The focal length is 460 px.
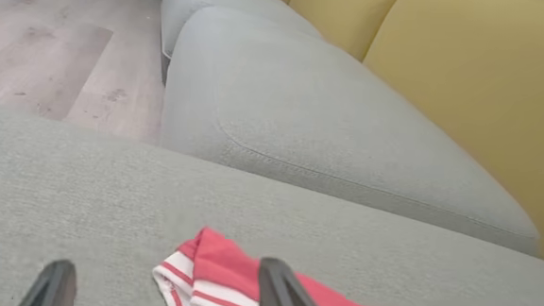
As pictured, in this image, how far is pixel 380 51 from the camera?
163.5 cm

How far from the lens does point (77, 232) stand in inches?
9.62

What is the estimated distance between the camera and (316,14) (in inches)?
88.52

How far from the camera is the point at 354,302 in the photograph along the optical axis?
0.287 m

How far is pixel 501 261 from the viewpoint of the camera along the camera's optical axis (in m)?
0.481

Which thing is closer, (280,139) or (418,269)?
(418,269)

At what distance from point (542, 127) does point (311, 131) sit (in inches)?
19.00

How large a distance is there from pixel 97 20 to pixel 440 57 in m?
1.663

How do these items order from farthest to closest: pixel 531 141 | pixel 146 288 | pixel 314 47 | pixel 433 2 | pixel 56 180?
pixel 433 2 → pixel 314 47 → pixel 531 141 → pixel 56 180 → pixel 146 288

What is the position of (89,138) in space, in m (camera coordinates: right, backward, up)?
(-0.154, -0.381, 0.015)

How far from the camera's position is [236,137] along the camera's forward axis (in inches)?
24.91

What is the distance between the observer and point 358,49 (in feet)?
5.857

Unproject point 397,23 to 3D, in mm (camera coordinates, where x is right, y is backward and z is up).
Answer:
(364, -1605, 385)

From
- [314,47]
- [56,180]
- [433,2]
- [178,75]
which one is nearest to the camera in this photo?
[56,180]

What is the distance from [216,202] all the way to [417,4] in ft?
4.384

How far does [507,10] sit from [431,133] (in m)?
0.420

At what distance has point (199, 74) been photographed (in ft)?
2.970

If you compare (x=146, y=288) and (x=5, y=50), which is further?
(x=5, y=50)

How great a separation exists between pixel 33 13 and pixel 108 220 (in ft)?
6.860

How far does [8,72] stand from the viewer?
1.337 m

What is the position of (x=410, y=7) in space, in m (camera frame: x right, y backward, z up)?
(0.391, -1.569, 0.420)

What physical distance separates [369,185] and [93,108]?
97.1 centimetres

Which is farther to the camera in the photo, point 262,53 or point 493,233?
point 262,53
